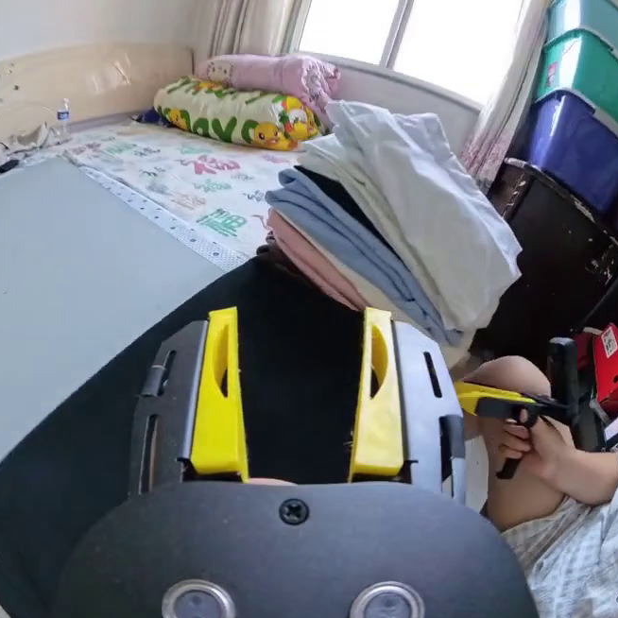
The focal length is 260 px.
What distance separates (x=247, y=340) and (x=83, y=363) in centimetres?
20.1

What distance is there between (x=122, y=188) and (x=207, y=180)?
246 mm

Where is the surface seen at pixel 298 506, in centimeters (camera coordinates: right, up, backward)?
(-0.2, -4.3, -4.8)

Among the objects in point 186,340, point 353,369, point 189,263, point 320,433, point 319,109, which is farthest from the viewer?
point 319,109

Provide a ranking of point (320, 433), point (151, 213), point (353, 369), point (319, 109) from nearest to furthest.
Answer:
point (320, 433) → point (353, 369) → point (151, 213) → point (319, 109)

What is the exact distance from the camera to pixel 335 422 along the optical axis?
25.7 centimetres

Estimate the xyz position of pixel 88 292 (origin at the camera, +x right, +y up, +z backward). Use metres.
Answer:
(-0.322, 0.022, -0.304)

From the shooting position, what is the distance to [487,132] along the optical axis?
934mm

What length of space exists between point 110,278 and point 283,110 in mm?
1132

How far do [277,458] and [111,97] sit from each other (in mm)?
2283

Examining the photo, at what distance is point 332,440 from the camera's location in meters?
0.242

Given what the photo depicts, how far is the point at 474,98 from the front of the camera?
1026 mm

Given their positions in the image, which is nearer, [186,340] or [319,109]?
[186,340]

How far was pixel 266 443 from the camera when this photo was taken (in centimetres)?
22.6

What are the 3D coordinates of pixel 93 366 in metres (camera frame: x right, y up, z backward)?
(-0.245, -0.067, -0.236)

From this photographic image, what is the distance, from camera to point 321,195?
1.234ft

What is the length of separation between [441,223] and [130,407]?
42.7cm

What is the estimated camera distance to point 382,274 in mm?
383

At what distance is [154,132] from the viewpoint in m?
1.081

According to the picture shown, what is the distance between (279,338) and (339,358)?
3.02 inches

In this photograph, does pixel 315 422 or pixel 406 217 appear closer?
pixel 315 422

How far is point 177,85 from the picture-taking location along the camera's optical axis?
1.129 meters

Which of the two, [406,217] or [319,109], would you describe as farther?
[319,109]
